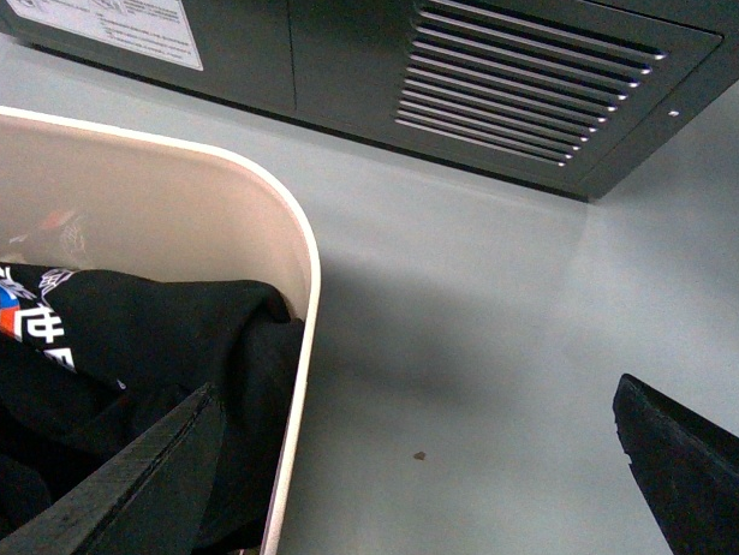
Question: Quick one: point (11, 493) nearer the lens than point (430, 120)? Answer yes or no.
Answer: Yes.

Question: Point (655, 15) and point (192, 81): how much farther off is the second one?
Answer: 15.5 cm.

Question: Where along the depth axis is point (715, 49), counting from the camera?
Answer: 27.3 cm.

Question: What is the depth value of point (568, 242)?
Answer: 44.2 cm.

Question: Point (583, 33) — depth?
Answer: 28.3 cm.

